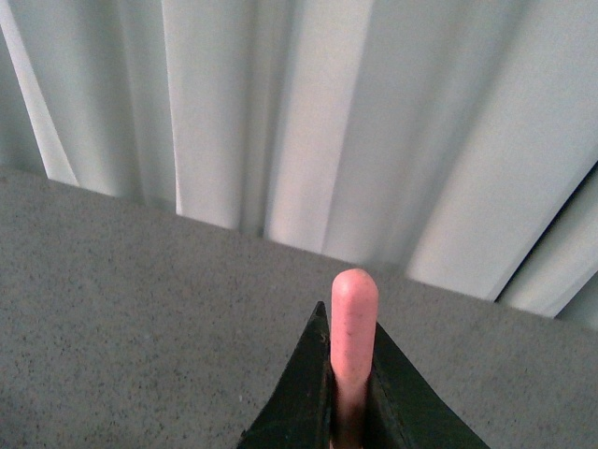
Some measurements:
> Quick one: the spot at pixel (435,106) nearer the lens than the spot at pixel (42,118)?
yes
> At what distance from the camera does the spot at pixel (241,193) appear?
478 mm
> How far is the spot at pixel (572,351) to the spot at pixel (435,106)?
312 mm
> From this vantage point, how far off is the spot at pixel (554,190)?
351 mm
